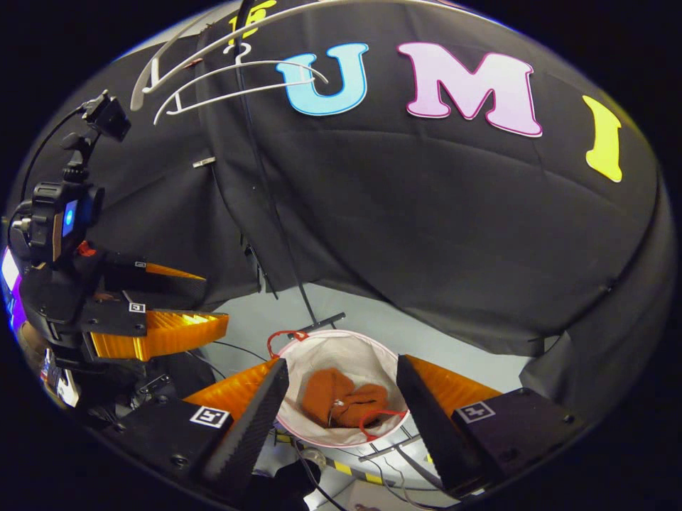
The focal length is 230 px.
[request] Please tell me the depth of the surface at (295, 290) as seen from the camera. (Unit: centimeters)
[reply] About 134 cm from the camera.
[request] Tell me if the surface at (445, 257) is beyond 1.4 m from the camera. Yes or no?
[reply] No
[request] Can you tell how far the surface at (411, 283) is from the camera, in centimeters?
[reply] Estimated at 90 cm.
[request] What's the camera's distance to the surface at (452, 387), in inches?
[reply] 3 in.
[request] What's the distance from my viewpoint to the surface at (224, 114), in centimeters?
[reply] Estimated at 69 cm.
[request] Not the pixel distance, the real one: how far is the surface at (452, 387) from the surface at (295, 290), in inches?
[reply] My estimate is 51 in.
